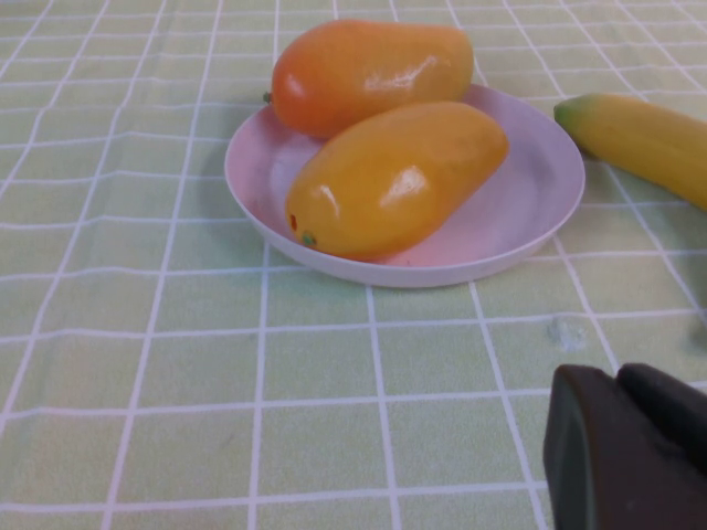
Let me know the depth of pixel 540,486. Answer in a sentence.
It's roughly 23.5 centimeters from the lens.
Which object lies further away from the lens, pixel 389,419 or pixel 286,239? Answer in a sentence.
I'd go with pixel 286,239.
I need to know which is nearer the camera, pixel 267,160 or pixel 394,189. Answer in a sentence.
Pixel 394,189 is in front.
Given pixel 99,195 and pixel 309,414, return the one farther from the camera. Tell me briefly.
Probably pixel 99,195.
